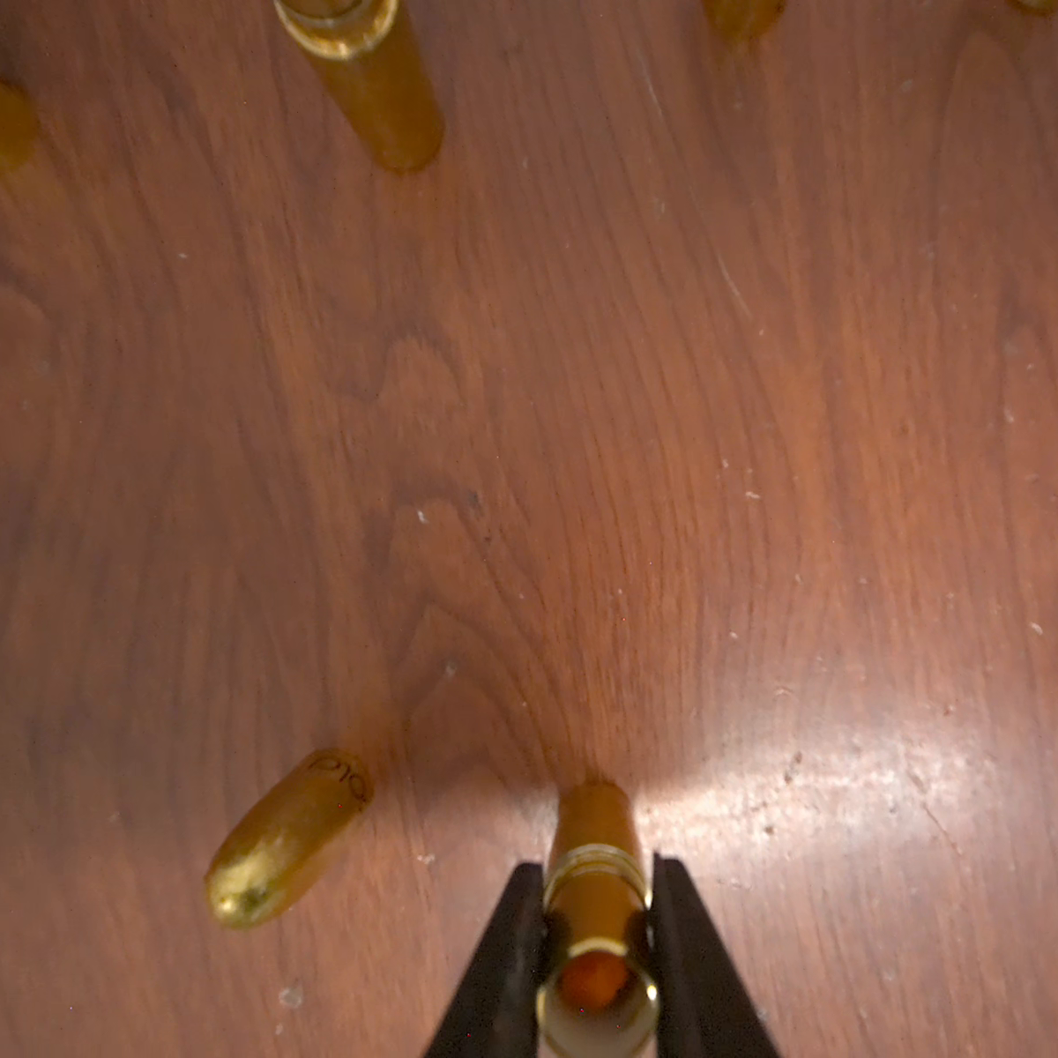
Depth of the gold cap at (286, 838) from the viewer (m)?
0.109m, roughly.
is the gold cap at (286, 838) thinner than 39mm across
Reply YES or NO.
YES
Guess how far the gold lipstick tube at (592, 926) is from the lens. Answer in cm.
7.7cm from the camera.
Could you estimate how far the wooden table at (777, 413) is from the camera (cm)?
13.3cm from the camera.
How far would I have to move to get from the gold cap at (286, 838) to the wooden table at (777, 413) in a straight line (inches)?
Roughly 5.0in in a straight line.
